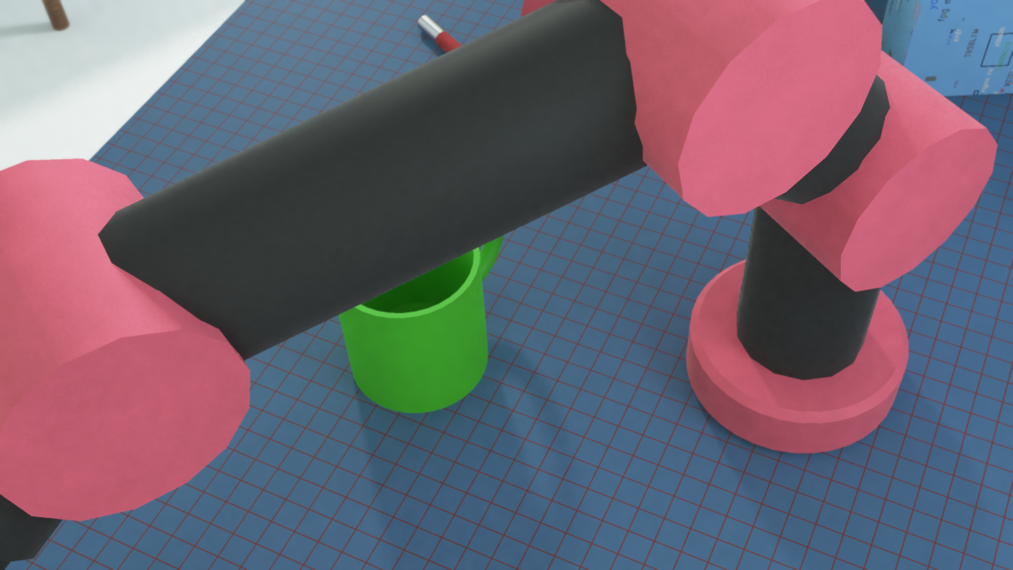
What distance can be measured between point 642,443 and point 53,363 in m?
0.336

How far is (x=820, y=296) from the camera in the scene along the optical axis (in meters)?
0.540

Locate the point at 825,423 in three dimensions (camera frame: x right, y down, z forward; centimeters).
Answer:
(15.4, 6.7, 57.8)

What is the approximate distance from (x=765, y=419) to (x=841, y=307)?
0.072 m

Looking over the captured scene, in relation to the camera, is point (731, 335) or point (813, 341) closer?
point (813, 341)

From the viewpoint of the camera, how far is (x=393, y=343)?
22.91 inches

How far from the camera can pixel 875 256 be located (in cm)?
49.3

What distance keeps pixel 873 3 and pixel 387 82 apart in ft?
1.781

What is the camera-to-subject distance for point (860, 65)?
0.391 m

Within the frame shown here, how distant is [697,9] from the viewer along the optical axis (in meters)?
0.363

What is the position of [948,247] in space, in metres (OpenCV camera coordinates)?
(0.254, -0.021, 0.687)

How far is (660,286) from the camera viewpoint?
67.7 cm

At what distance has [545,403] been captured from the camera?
0.629m

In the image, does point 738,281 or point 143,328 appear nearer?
point 143,328

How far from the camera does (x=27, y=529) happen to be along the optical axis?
0.389 m

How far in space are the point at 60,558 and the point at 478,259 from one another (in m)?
0.250

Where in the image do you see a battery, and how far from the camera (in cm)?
(437, 34), 81.6 cm

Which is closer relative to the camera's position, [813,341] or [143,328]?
[143,328]
